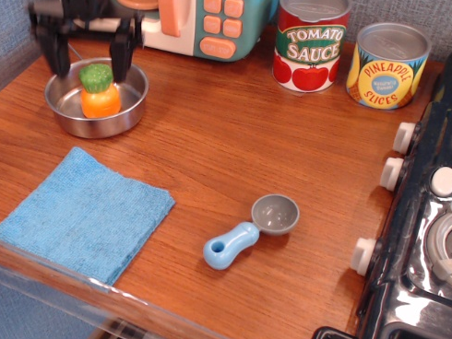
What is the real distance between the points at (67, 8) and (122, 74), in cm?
7.1
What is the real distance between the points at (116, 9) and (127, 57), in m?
0.04
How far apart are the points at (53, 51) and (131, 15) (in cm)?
7.8
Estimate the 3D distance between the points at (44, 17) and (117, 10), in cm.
6.5
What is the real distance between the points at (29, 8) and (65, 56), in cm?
5.6
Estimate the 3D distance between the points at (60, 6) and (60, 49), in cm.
4.0
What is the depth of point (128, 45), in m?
0.48
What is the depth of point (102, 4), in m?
0.47
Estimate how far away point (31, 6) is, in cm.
47.4
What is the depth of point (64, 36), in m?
0.49
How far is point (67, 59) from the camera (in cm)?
52.1
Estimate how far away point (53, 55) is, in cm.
49.2
